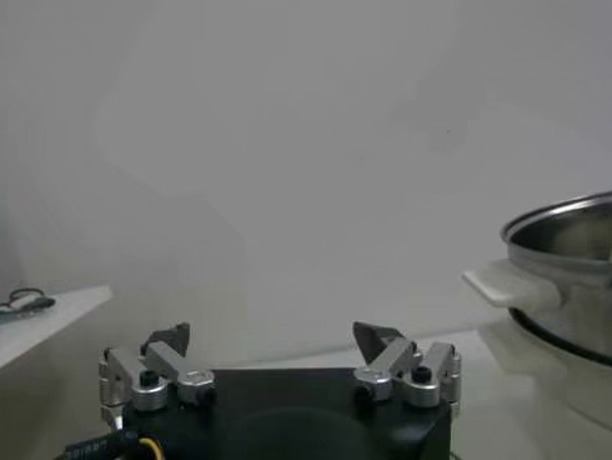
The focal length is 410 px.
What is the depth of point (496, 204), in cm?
63.8
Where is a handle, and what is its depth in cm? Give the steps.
Position in the image: (510, 288)
Edge pixels: (473, 270), (552, 308)
Size in the image = sqrt((552 - 473)^2 + (308 - 270)^2) = 88 px
Real size ≈ 7.4 cm
Distance from the camera = focal length * real size / size in the image = 410 * 7.4 / 88 = 34.5 cm
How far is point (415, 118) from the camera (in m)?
0.64
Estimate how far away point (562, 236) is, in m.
0.43
